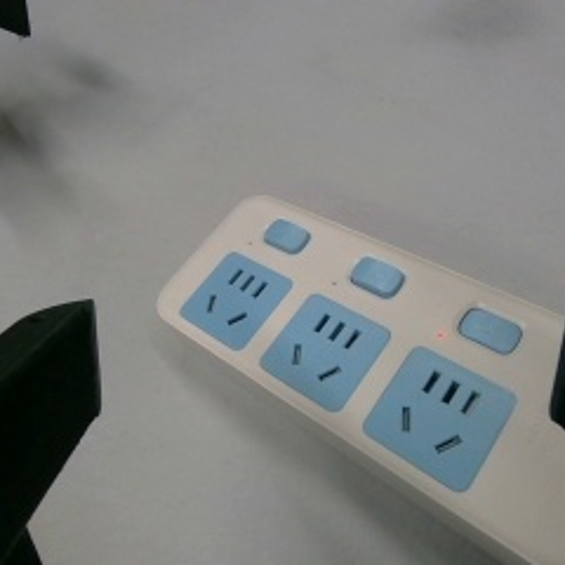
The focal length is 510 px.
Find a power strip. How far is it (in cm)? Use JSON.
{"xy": [363, 354], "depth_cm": 16.7}
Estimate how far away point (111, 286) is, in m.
0.258
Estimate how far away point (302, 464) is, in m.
0.183
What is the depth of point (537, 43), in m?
0.266
